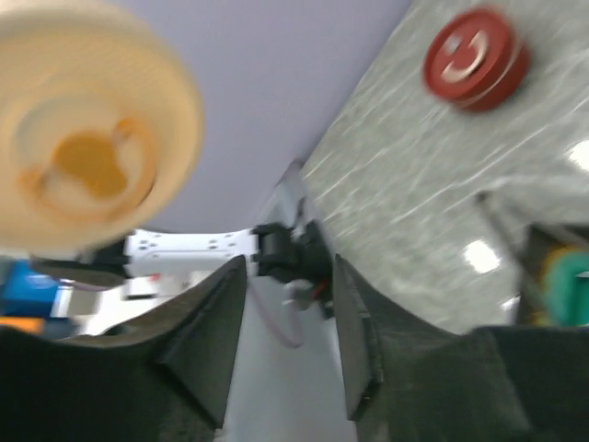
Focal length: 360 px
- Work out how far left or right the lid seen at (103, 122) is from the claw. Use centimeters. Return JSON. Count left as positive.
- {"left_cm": 7.9}
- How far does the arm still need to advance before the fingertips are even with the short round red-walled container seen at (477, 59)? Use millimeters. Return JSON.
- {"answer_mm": 338}
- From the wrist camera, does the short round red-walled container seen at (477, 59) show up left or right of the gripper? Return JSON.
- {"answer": "right"}
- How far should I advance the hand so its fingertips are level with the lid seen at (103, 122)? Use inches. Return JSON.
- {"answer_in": 1.9}
